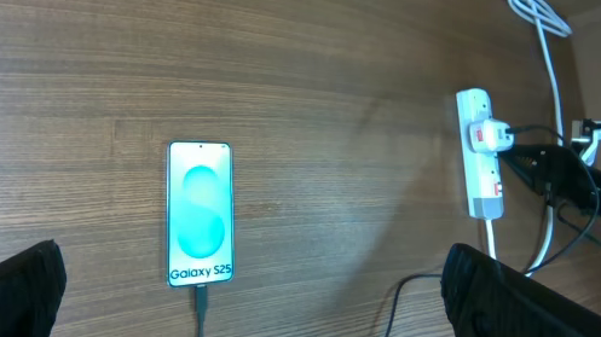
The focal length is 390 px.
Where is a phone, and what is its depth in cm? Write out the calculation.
Location: (201, 209)
Edge pixels: (198, 141), (201, 282)
Apparent size = √((201 - 198)² + (282 - 141)²) = 141 px
True size ≈ 14.4 cm
Distance = focal length × true size / apparent size = 390 × 14.4 / 141 = 39.8 cm
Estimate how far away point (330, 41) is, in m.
0.536
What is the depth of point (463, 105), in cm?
62.6
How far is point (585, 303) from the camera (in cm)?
70.5
